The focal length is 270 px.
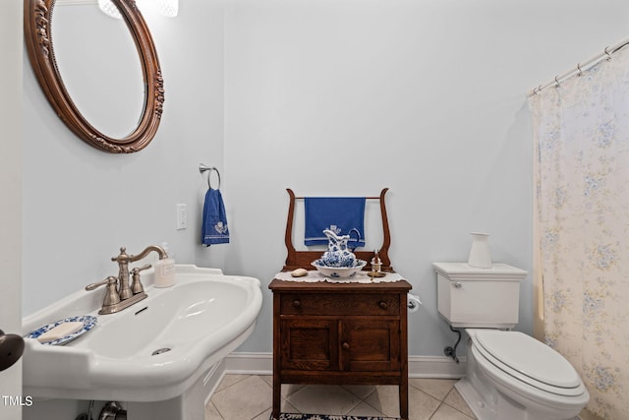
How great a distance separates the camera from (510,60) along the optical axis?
5.72 feet

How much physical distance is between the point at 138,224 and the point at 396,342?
1303mm

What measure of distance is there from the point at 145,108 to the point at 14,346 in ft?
3.29

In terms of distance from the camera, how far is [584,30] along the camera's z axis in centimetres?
172

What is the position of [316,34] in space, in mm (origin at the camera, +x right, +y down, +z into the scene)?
(17, -1182, 1794)

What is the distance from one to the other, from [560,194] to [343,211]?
1187mm

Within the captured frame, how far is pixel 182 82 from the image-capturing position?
139 centimetres

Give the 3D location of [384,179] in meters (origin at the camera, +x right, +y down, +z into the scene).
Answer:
(0.47, -0.20, 1.77)

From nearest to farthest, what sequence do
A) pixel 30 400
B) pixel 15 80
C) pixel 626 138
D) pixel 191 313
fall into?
pixel 15 80, pixel 30 400, pixel 191 313, pixel 626 138

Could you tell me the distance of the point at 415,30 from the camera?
1767mm

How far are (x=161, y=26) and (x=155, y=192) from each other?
0.77 meters

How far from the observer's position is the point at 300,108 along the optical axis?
180 cm

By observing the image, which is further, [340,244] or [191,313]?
[340,244]

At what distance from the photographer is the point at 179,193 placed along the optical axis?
4.39 feet

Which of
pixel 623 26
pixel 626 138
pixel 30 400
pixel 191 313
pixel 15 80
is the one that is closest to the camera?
pixel 15 80

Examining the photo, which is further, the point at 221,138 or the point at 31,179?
the point at 221,138

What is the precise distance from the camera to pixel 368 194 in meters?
1.77

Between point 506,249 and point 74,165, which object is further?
point 506,249

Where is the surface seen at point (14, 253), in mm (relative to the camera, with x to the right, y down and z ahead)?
(-443, 64, 392)

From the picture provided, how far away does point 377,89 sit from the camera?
178 cm

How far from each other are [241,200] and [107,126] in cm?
96

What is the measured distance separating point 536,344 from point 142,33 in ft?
7.35

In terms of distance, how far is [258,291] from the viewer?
3.06ft
